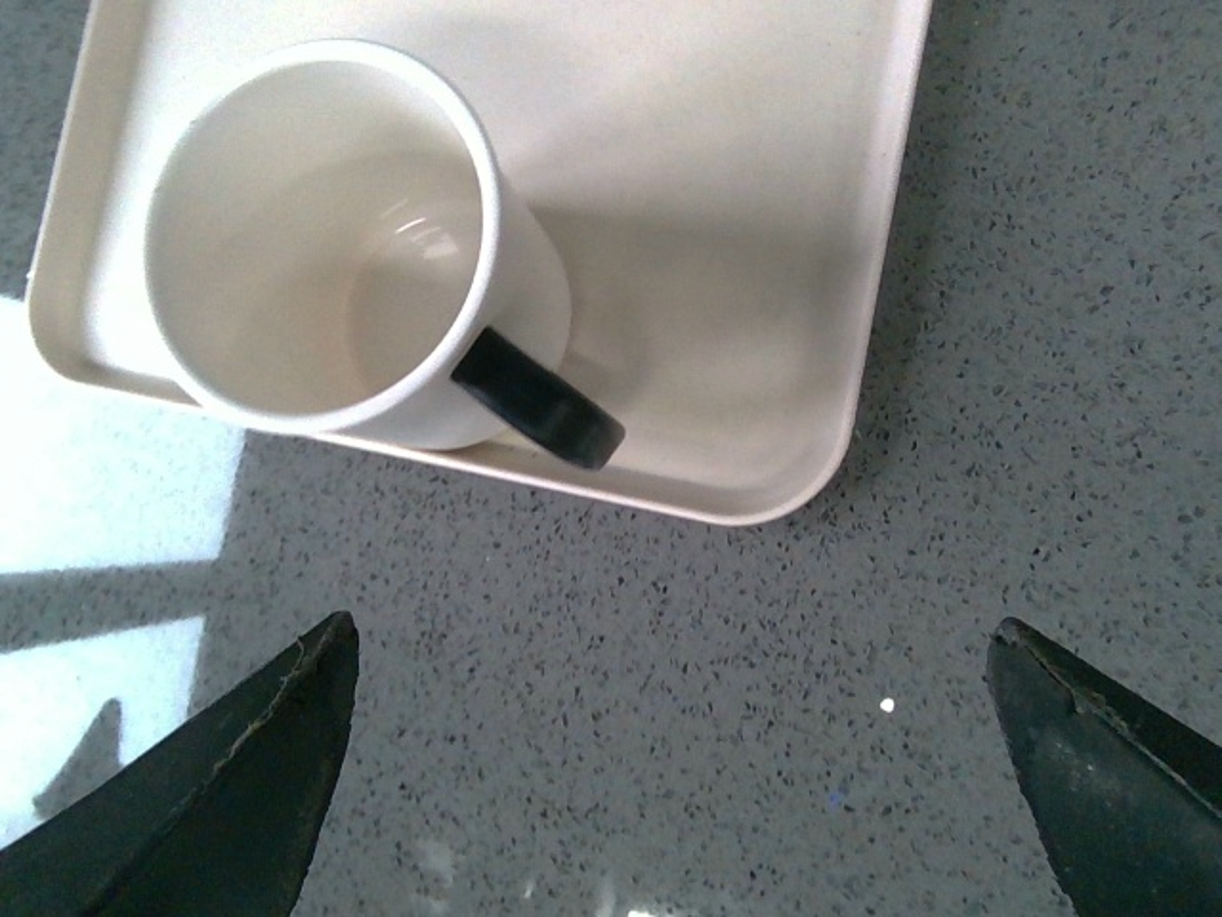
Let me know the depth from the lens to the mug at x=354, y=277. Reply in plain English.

Maybe 0.26 m.

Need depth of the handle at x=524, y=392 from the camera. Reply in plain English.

0.18 m or so.

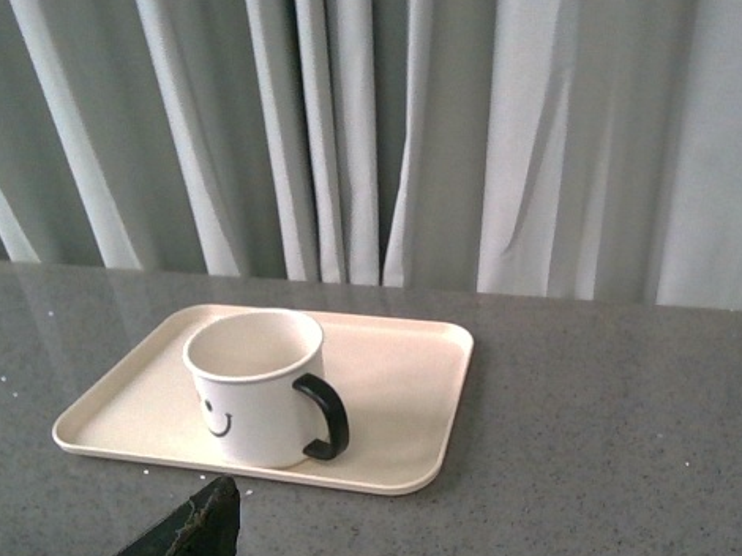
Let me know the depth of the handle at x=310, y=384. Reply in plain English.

Maybe 0.42 m.

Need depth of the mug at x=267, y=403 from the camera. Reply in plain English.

0.41 m or so.

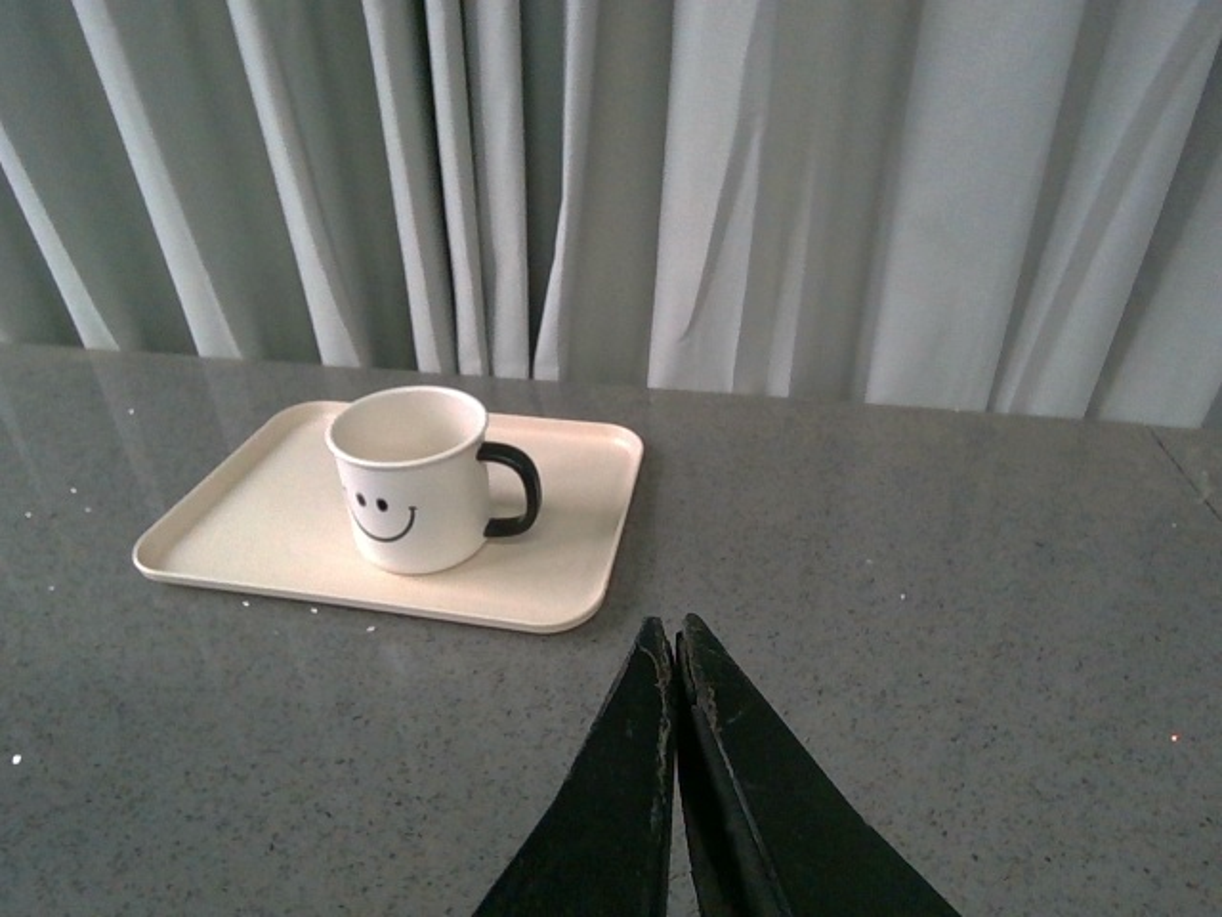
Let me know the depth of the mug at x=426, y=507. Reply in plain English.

Maybe 0.44 m.

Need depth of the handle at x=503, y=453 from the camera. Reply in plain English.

0.45 m or so.

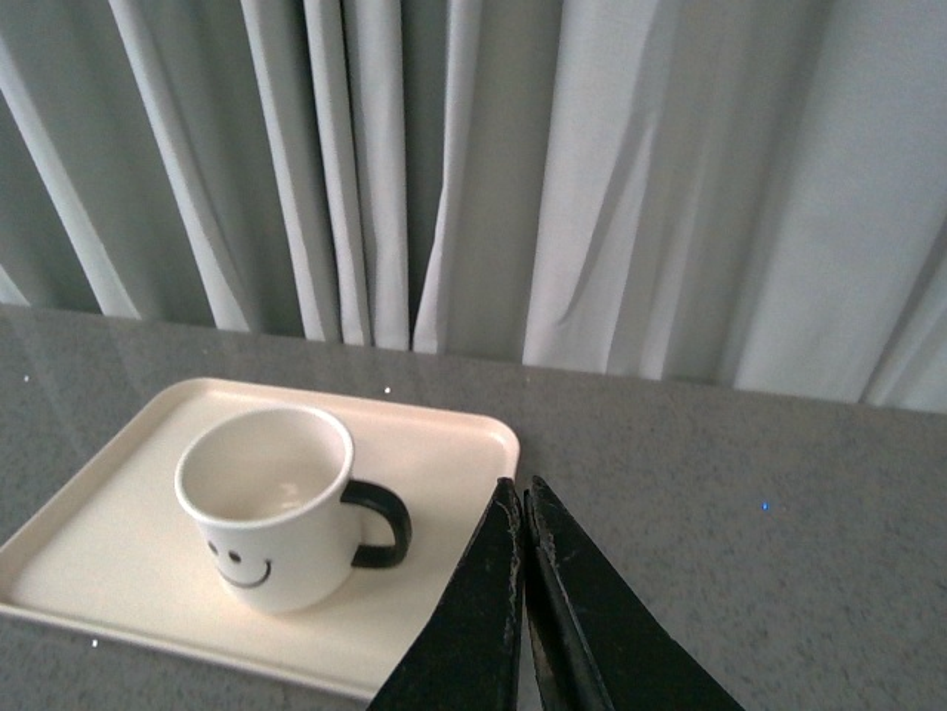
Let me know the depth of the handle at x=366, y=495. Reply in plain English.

Maybe 0.31 m.

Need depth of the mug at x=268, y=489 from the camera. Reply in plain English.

0.37 m or so.

